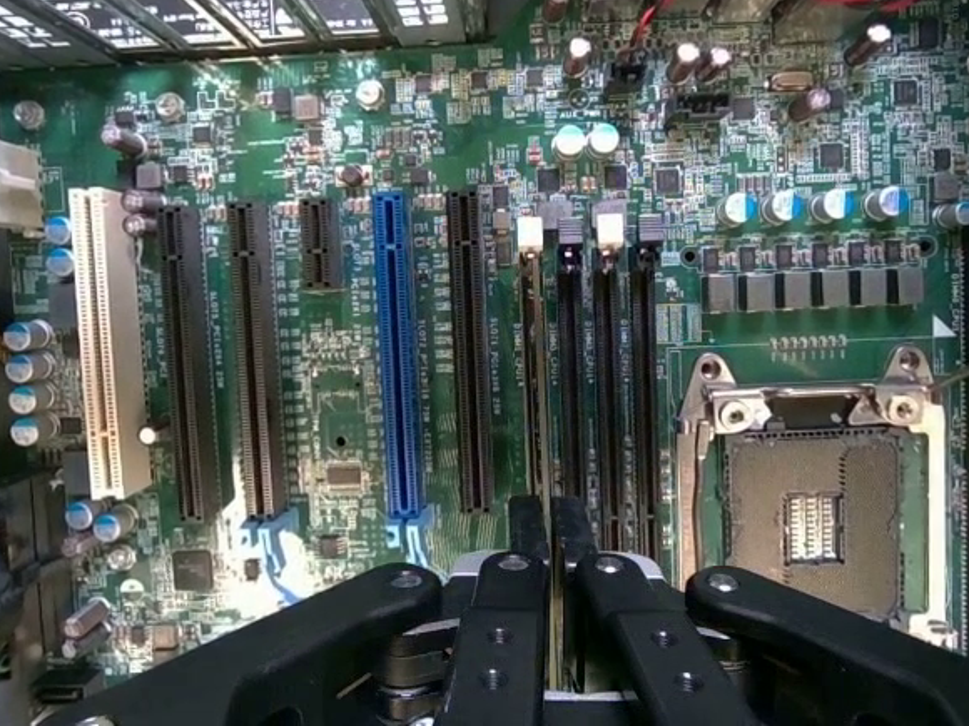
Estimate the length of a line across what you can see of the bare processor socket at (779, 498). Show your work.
Real span ≈ 7.7 cm
Edges: (681, 501), (945, 494)
Apparent span = √((945 − 681)² + (501 − 494)²) = 264 px
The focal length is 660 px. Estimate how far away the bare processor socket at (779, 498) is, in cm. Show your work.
Distance from the camera = focal length × real span / apparent span = 660 × 7.7 / 264 = 19.2 cm
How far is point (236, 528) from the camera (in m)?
0.197
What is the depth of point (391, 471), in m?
0.186
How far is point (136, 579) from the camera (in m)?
0.199
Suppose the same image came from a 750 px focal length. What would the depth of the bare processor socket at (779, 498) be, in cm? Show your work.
Distance from the camera = focal length × real span / apparent span = 750 × 7.7 / 264 = 21.9 cm
